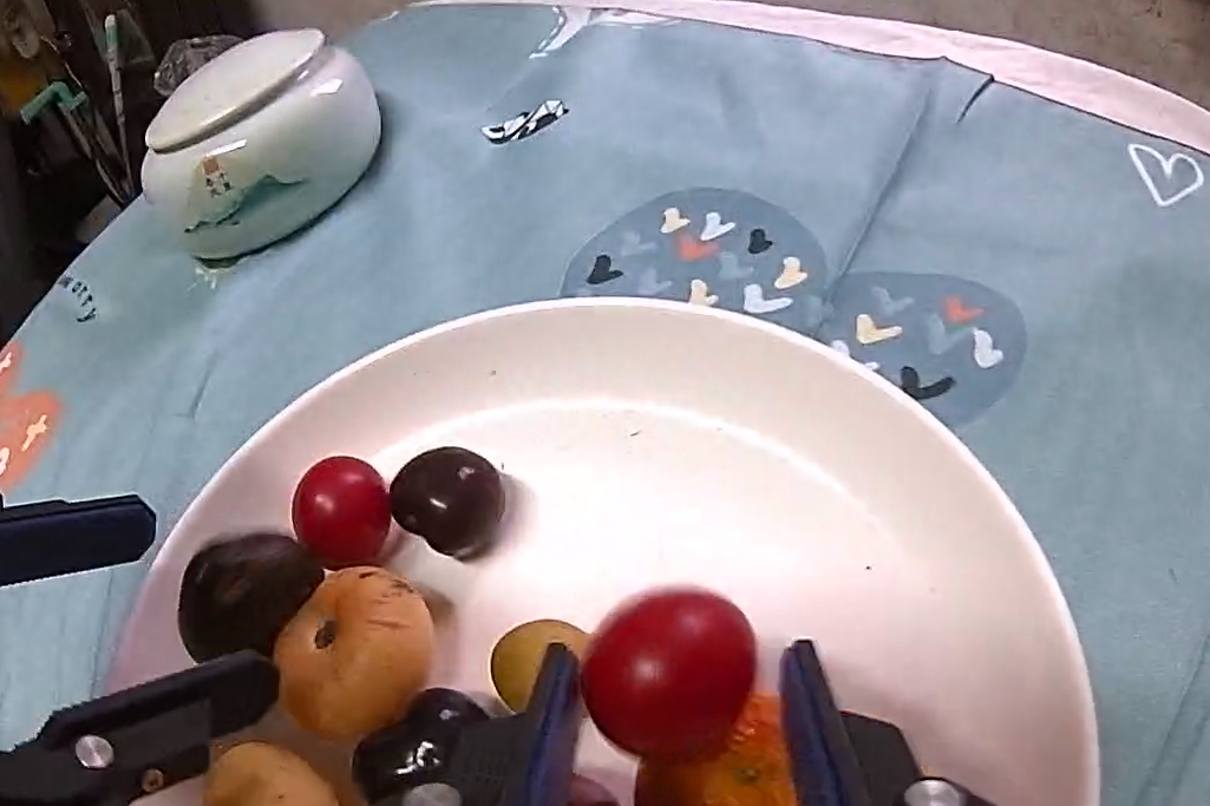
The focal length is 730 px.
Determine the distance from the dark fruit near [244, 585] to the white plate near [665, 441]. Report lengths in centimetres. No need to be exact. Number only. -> 12
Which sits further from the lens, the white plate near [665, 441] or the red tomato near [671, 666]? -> white plate
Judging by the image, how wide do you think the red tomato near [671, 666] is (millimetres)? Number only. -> 27
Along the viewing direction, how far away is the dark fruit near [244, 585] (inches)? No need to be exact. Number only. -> 6
